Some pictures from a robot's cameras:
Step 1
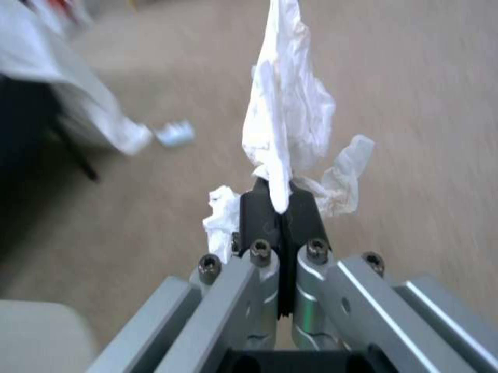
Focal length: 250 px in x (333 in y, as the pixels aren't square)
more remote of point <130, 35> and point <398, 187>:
point <130, 35>
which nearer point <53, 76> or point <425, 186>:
point <425, 186>
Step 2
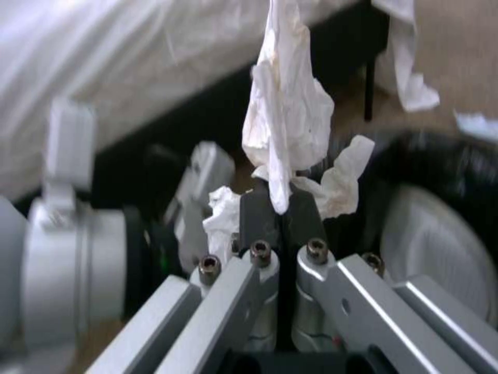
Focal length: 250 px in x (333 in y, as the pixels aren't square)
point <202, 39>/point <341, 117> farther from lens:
point <341, 117>
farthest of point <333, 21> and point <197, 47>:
point <333, 21>
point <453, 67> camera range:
34.8 in
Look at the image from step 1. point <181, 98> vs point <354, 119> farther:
point <181, 98>
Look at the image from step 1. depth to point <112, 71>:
56.4 in
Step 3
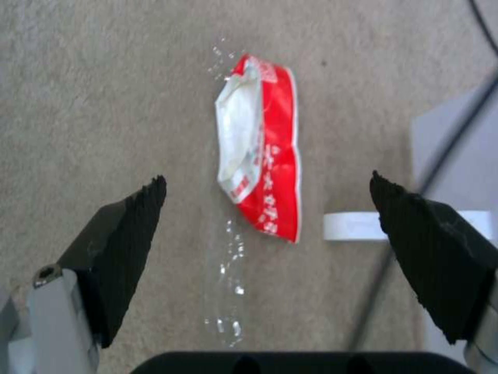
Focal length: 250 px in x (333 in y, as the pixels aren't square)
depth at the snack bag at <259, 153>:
10.4 in
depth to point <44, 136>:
9.4 in
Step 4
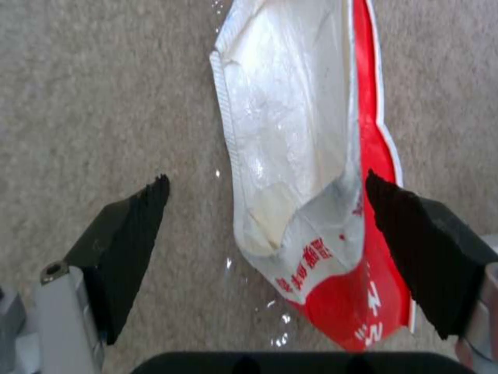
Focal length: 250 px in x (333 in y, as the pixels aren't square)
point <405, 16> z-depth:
7.1 in
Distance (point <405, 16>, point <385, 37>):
0.8 in
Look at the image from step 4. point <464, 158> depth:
7.6 in
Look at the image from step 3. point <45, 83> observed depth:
9.6 in
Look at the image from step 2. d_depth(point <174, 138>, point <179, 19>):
5.0 in
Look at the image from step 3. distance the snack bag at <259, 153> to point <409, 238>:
7.1 in
